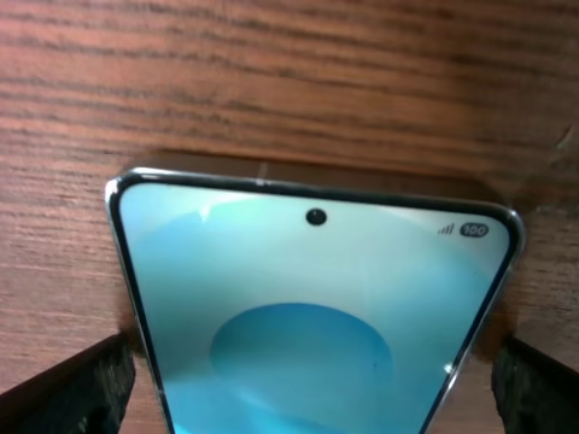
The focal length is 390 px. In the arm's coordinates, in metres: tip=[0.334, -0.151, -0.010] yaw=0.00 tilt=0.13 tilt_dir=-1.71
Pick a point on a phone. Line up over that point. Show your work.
Phone: pixel (314, 276)
Where the gripper would land: (315, 356)
Gap right in the picture ≈ 0.000 m
Gap up in the picture ≈ 0.031 m
Picture right, in the arm's axes = (cos(yaw), sin(yaw)) = (cos(0.00), sin(0.00)) = (1.000, 0.000)
Picture up, in the arm's axes = (-sin(yaw), cos(yaw)) = (0.000, 1.000)
Move = gap right · picture right + gap up · picture up = 0.000 · (1.000, 0.000) + 0.031 · (0.000, 1.000) = (0.000, 0.031) m
Goal = tip + move = (0.334, -0.151) + (0.000, 0.031) = (0.334, -0.120) m
Length of the move = √(0.000² + 0.031²) = 0.031 m
Lined up already (within 0.02 m)? 0.031 ≥ 0.02, so no
